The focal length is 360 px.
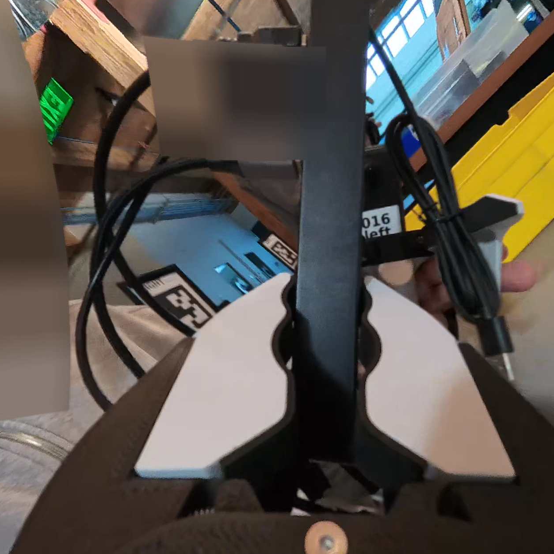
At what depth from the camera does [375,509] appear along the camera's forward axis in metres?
0.328

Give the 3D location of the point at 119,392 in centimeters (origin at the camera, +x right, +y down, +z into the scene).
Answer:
(-13.0, 10.0, 32.0)

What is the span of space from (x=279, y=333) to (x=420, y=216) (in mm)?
519

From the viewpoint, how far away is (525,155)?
34.5 cm

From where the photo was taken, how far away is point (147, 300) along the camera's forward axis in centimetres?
30.5

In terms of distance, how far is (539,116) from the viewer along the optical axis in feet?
1.113

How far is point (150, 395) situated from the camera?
81 millimetres

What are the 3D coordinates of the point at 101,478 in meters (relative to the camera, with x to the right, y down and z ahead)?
(-0.030, 0.035, 0.065)

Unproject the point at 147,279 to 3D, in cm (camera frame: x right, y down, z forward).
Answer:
(-34.6, 1.4, 105.4)

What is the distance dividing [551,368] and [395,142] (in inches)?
6.67

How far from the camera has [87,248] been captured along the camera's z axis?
4.645m

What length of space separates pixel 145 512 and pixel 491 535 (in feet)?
0.176

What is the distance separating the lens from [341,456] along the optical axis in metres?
0.105

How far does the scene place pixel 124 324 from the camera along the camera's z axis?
39.1 centimetres

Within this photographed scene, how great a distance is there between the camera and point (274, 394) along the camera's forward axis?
7.8cm
